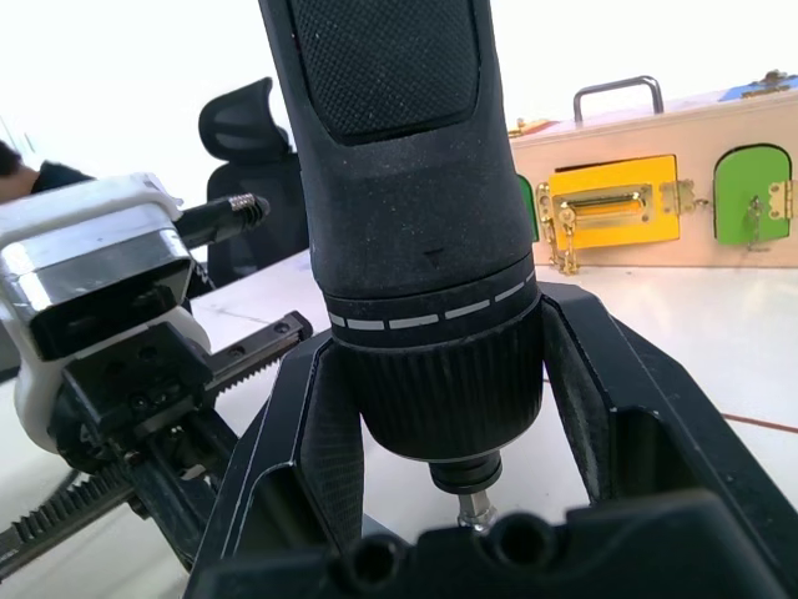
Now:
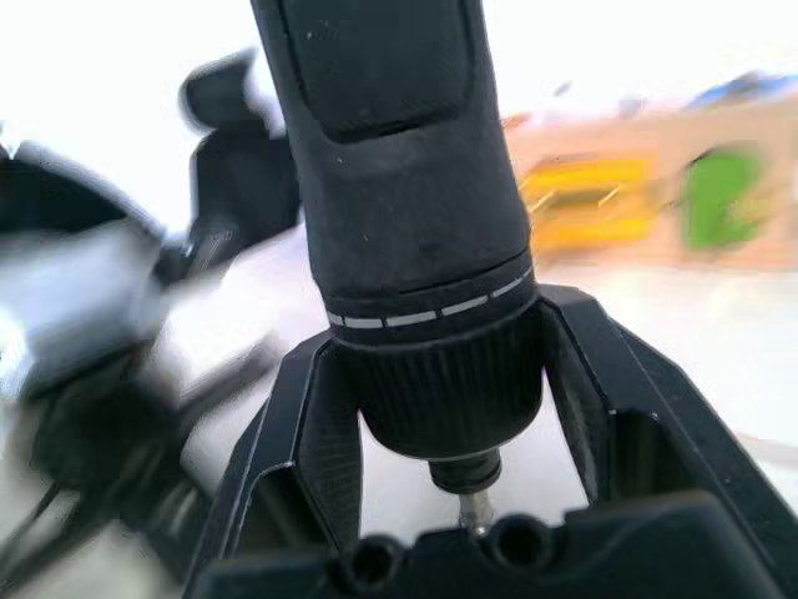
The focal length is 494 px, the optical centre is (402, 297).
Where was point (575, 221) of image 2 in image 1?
[599, 224]
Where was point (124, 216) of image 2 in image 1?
moved
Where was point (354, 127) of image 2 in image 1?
on the gripper
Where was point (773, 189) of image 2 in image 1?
out of view
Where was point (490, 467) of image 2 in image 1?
on the gripper
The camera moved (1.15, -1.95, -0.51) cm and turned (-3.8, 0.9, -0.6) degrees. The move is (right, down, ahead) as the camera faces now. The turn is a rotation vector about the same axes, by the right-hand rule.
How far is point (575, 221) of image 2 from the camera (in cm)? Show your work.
In image 1: (599, 224)
Lens distortion: small
Without the rotation = (599, 224) rotated by (3.8, -0.9, 0.6) degrees = (593, 193)
Shift in y = 193 − 221 = -28 px
Pixels from centre = 193 − 297 = -104 px
Depth = (focal length × move down − pixels from centre × move ahead) / shift = (494 × (-1.95) − (-104) × (-0.51)) / (-28) = (-963.3 − 53.04) / (-28) = -1016.34 / (-28) = 36.3 cm
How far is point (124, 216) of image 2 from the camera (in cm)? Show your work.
In image 1: it moved, so can't triangulate
Estimated depth ≈ 13.4 cm
